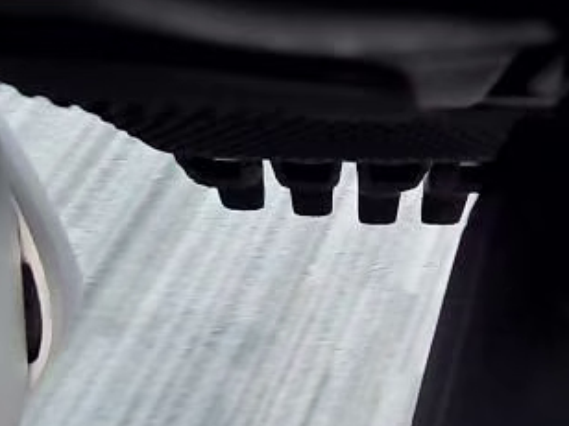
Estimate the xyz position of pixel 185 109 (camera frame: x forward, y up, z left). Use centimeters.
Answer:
(6.1, 1.0, 1.0)

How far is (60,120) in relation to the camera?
0.61 meters

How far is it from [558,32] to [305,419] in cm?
60.1

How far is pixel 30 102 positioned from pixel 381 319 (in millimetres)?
439

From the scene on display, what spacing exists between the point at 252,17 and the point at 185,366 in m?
0.56

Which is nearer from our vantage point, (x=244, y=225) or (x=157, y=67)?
(x=157, y=67)

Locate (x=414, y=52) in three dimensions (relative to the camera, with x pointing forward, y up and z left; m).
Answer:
(0.046, 0.013, -0.011)

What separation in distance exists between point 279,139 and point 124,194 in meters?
0.56

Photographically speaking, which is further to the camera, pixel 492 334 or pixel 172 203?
pixel 172 203

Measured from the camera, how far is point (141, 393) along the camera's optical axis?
0.55m

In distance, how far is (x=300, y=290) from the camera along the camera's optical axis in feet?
2.09

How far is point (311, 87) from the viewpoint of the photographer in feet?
0.17

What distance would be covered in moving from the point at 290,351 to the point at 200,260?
0.462ft

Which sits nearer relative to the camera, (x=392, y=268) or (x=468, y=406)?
(x=468, y=406)

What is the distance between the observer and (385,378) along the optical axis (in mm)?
638

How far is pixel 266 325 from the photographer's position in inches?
24.07

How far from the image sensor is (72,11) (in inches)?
2.65

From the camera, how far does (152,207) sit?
2.003 feet

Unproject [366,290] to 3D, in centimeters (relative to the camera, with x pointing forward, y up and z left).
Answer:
(66.5, -9.5, -10.1)

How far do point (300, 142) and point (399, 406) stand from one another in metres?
0.64

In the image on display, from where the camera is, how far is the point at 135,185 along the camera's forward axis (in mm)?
611
